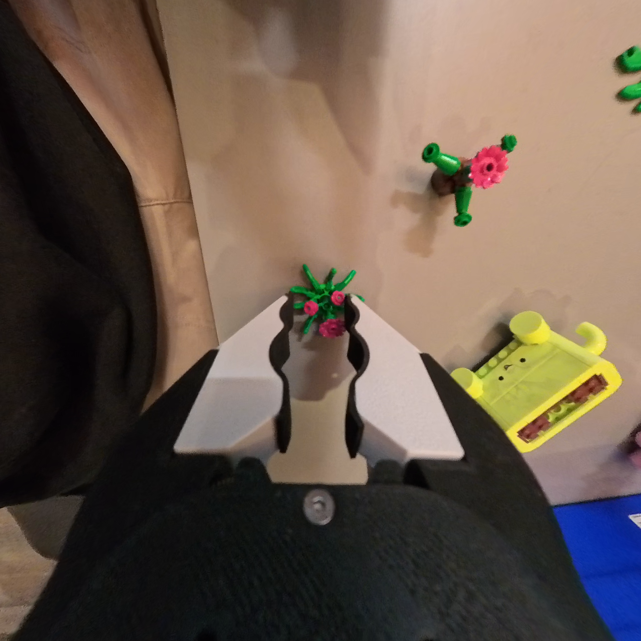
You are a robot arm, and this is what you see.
For the log: distance between the small flower sprig at (322, 305) and the black sleeve at (52, 277)?

About 5.2 inches.

Please verify whether the lens is less than 3 inches from the lime green pot at (541, 385). (Y/N)

N.

How far does the camera sit from the small flower sprig at (322, 305)?

About 5.9 inches.

I want to know how far the black sleeve at (52, 277) is from the camera.

About 5.1 inches.

